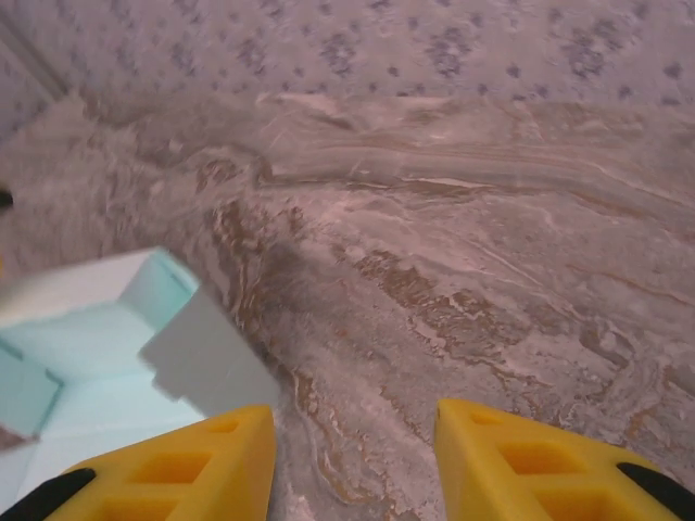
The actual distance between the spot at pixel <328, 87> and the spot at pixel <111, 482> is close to 46.9 centimetres.
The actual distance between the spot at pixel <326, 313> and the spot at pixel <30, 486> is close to 21.7 centimetres.
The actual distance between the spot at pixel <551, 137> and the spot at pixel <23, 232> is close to 53.2 centimetres.
